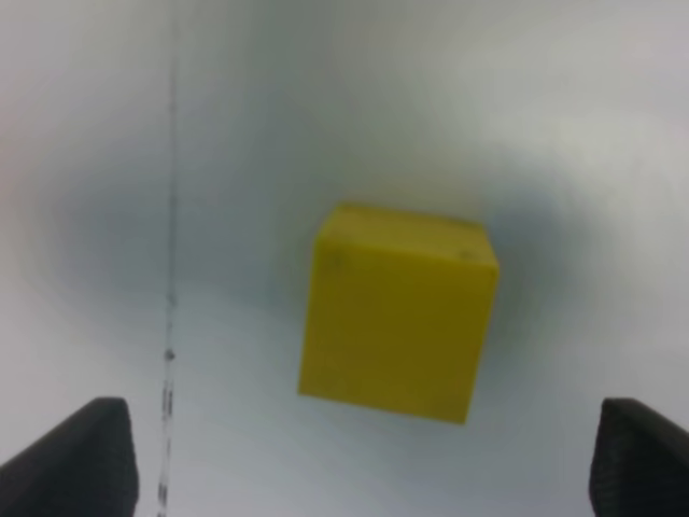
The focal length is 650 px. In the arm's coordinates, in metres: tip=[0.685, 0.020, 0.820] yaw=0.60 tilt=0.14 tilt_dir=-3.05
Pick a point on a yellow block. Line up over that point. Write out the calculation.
Yellow block: at (403, 282)
Going straight down, the gripper lands at: (381, 340)
Offset right in the picture ≈ 0.005 m
Offset up in the picture ≈ 0.015 m
Picture right, in the arm's axes = (cos(yaw), sin(yaw)) = (cos(0.60), sin(0.60)) = (0.825, 0.565)
Picture up, in the arm's axes = (-sin(yaw), cos(yaw)) = (-0.565, 0.825)
Move = offset right × picture right + offset up × picture up = 0.005 × (0.825, 0.565) + 0.015 × (-0.565, 0.825) = (-0.004, 0.015) m
Target = tip + move = (0.685, 0.020) + (-0.004, 0.015) = (0.681, 0.035) m
Distance to move = √((-0.004)² + 0.015²) = 0.016 m
Lined up before moving (within 0.02 m)? 0.016 < 0.02, so yes
